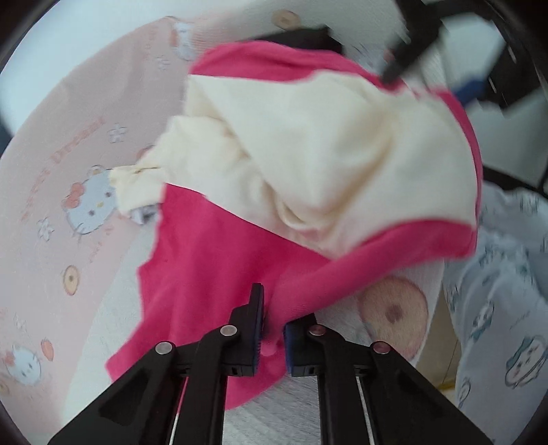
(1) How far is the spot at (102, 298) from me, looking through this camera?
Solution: 9.4 in
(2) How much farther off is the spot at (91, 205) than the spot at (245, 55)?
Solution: 4.4 in
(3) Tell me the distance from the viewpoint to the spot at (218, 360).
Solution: 2.4 in
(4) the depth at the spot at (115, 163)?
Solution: 14.8 in
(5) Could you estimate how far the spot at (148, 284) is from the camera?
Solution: 8.2 in
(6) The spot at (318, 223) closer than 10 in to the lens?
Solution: yep
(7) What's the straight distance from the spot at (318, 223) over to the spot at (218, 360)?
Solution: 3.8 in
